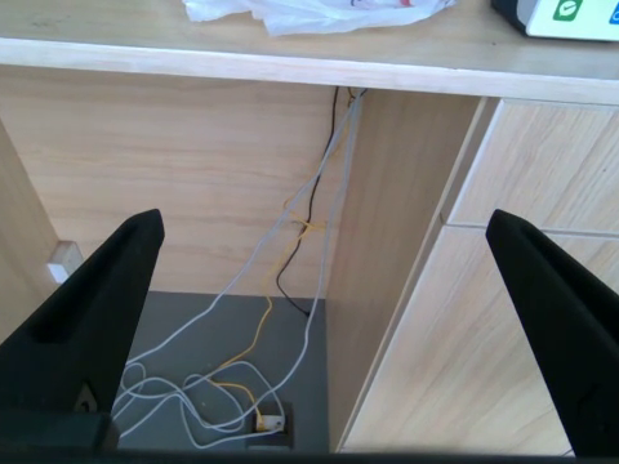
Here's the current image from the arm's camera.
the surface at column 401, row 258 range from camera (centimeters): 51
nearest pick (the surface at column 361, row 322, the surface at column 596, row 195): surface at column 596, row 195
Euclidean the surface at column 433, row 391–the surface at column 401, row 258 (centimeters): 26
